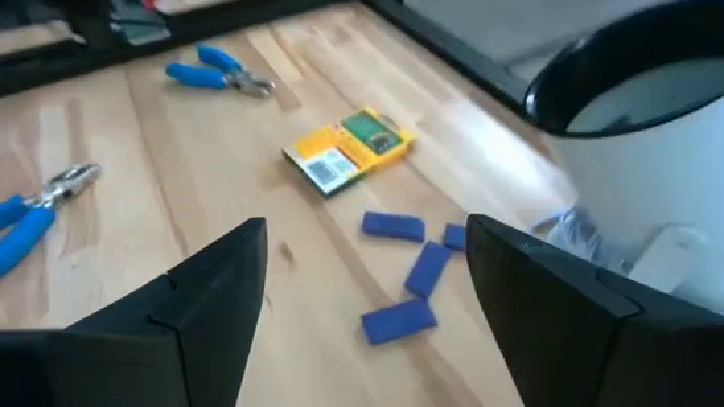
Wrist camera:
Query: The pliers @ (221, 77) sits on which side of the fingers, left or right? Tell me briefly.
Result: With respect to the fingers, the pliers @ (221, 77) is located on the left.
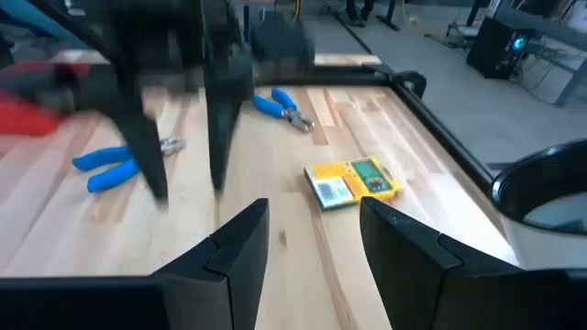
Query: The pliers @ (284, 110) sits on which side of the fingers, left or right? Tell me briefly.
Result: With respect to the fingers, the pliers @ (284, 110) is located on the left.
